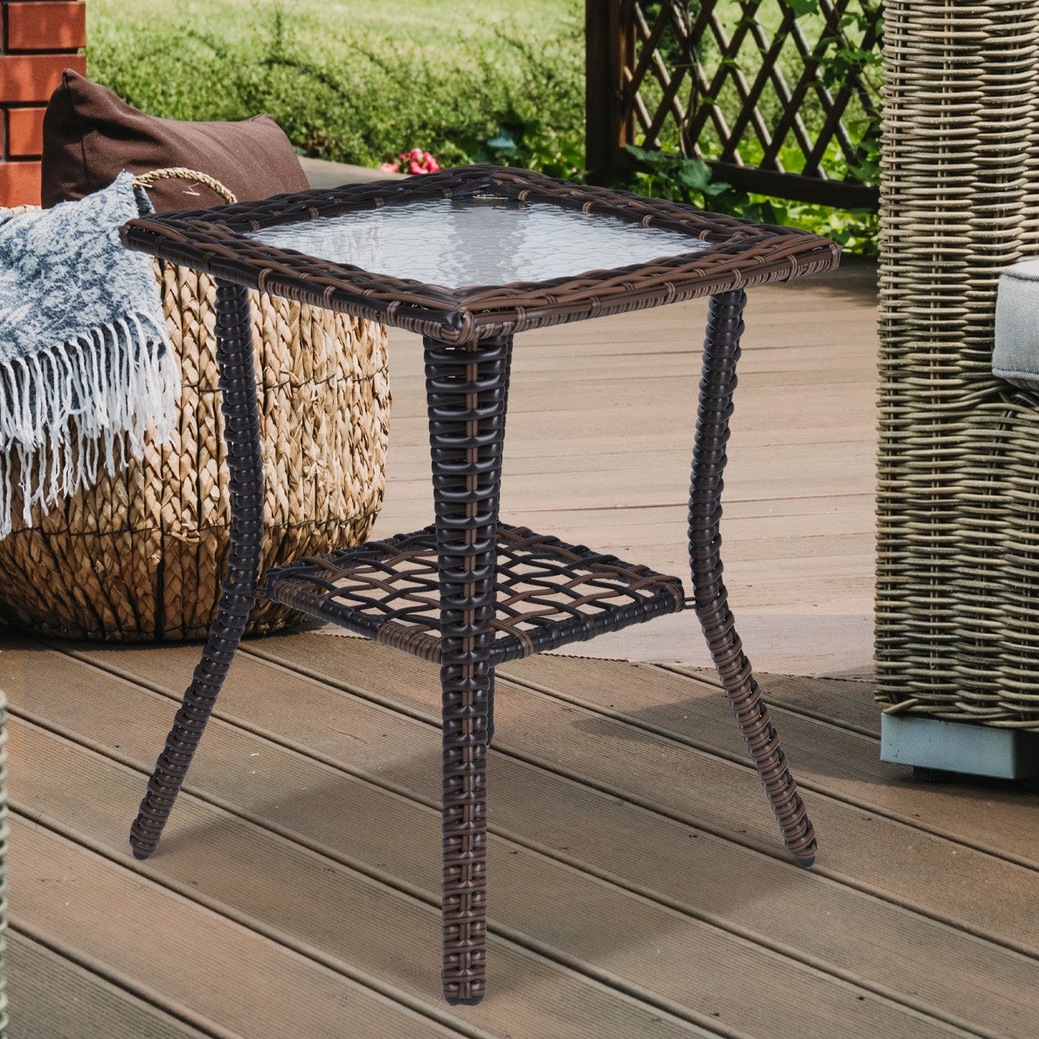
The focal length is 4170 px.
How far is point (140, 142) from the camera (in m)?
3.990
